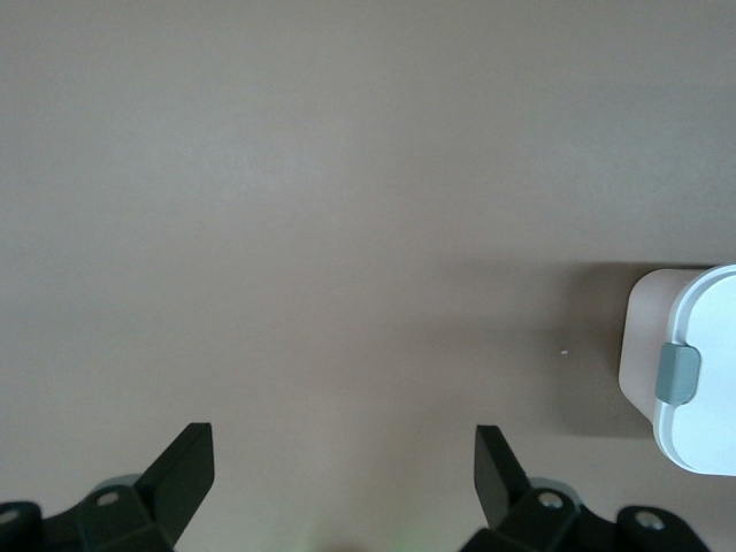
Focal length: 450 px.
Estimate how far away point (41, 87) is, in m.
0.59
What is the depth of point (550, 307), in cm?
62.4
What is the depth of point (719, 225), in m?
0.60
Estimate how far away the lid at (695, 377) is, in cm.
50.6
